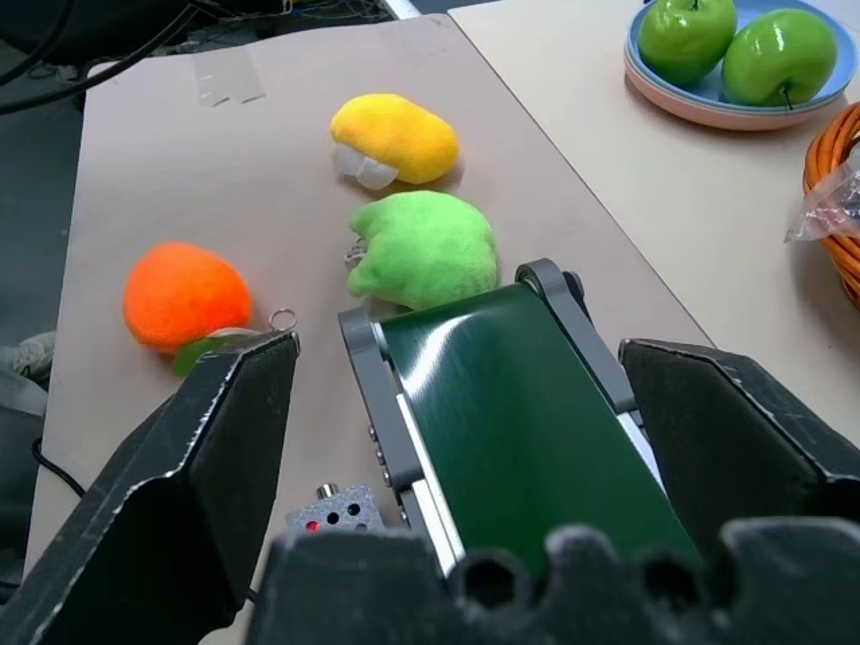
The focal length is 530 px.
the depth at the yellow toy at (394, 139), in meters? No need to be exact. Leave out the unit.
0.38
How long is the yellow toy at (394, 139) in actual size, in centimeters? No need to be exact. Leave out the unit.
9
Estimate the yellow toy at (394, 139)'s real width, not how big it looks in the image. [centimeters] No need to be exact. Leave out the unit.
6
